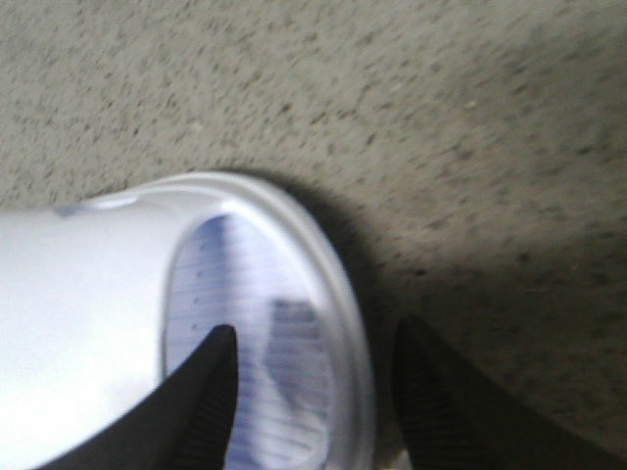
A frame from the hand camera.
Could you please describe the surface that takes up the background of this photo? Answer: It is a greyish-brown, speckled surface that looks like stone or a stone-patterned floor.
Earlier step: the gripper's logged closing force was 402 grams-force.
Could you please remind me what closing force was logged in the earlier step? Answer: The logged closing force was 402 grams-force.
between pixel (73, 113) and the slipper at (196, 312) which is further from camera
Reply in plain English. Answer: Of the pair pixel (73, 113) and the slipper at (196, 312), the one farther out is pixel (73, 113).
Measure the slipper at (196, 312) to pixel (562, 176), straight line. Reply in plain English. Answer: The estimated distance from pixel (562, 176) to the slipper at (196, 312) is 10.5 cm.
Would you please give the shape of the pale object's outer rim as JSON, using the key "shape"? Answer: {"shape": "curved"}
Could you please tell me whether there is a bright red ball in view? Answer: No, there is no bright red ball in view.
